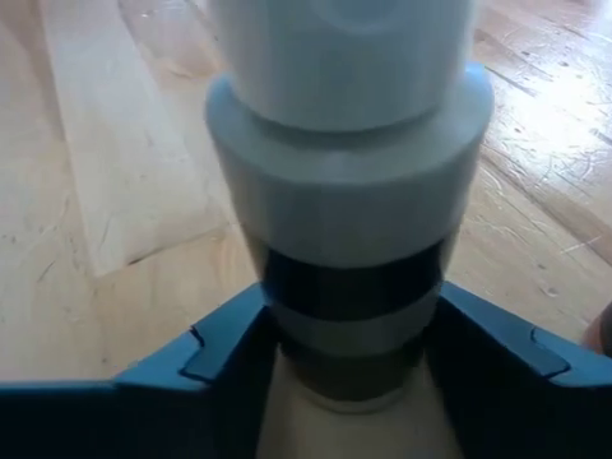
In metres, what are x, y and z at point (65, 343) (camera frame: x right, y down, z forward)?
(-0.065, 0.031, 0.115)

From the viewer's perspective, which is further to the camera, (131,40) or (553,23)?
(131,40)

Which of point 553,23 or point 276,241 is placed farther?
point 553,23

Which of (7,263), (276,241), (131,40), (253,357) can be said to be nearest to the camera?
(276,241)

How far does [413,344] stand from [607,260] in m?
0.070

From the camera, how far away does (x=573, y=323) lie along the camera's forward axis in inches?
4.05

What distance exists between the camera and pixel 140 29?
0.239 m

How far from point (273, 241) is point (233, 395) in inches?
1.13

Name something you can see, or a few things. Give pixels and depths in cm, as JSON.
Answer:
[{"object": "paint bottle", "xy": [347, 191], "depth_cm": 5.1}]

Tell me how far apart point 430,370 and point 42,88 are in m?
0.218

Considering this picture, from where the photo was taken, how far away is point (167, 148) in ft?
0.542

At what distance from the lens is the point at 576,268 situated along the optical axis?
113 mm

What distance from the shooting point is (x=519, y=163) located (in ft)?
0.462

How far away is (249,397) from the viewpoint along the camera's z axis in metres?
0.080

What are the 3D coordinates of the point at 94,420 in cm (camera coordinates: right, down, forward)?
(-1.8, 1.6, 3.6)

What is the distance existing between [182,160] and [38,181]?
56mm

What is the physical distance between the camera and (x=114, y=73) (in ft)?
0.687

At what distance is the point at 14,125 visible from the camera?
7.36 inches
